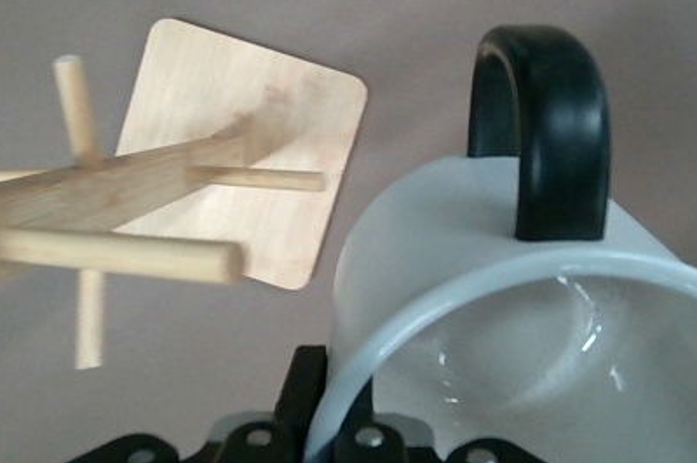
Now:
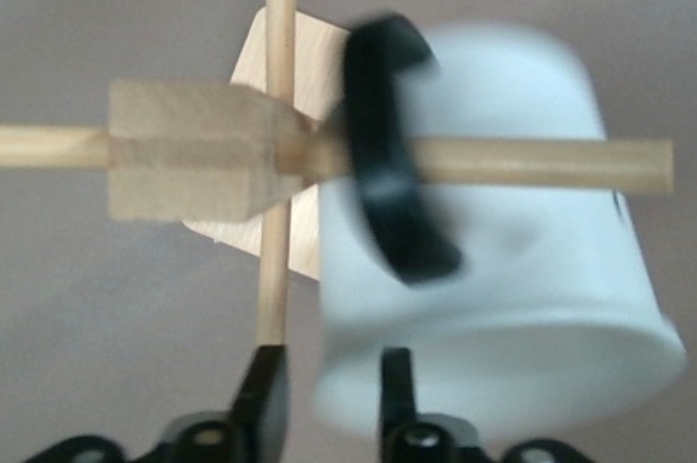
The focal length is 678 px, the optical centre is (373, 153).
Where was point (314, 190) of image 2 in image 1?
[217, 189]
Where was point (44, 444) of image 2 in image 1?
[5, 425]
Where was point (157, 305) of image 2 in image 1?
hidden
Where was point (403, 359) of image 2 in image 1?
on the gripper
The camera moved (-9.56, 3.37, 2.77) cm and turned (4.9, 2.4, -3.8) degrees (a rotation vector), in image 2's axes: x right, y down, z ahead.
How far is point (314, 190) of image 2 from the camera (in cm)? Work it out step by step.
Same point in image 1: (217, 189)
Lens distortion: small
Corrected for the turn = (217, 189) rotated by (-4.9, -2.4, 3.8) degrees = (181, 237)
Disparity in x = 181 − 314 = -133 px
Pixels from centre = 181 − 373 = -192 px
Depth = (focal length × move right − pixels from centre × move ahead) ÷ disparity = (678 × (-9.56) − (-192) × 2.77) ÷ (-133) = (-6481.68 − (-531.84)) ÷ (-133) = -5949.84 ÷ (-133) = 44.7 cm
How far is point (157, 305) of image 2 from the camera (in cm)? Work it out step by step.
Same point in image 1: hidden, so can't triangulate
Depth by eye ≈ 45.8 cm
